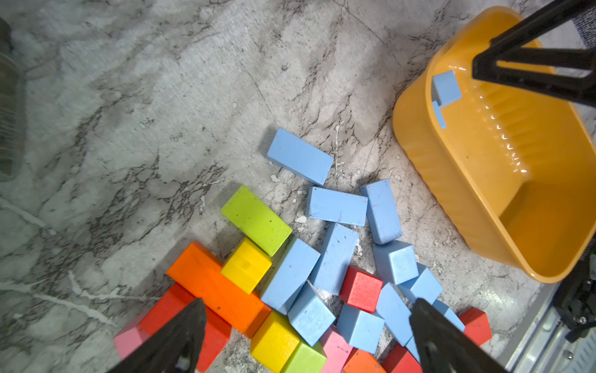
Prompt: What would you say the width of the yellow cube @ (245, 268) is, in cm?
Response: 3.0 cm

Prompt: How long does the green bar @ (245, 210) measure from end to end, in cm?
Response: 5.8 cm

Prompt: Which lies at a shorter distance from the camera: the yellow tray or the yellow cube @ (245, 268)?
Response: the yellow cube

